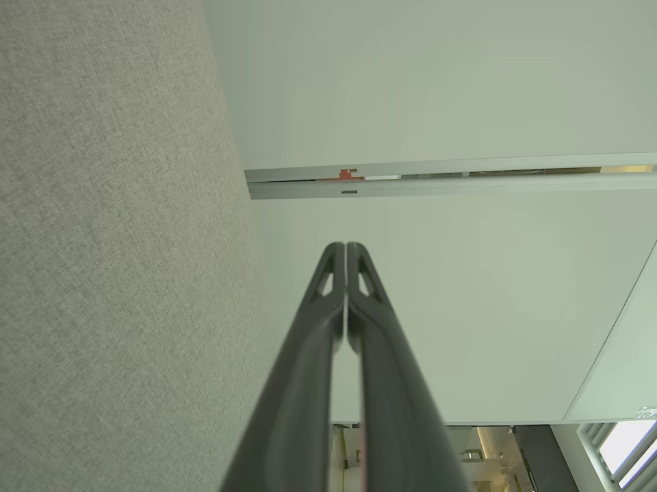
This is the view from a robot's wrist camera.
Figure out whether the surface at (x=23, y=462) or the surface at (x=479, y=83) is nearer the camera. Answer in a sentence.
The nearer one is the surface at (x=23, y=462).
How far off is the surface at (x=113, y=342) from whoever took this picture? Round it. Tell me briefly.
Maybe 19 cm.
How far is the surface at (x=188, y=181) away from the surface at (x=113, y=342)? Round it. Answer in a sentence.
That's roughly 13 cm.
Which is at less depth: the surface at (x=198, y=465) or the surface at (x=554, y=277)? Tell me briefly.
Looks like the surface at (x=198, y=465).
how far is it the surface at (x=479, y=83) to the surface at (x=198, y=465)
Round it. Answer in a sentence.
My estimate is 71 cm.
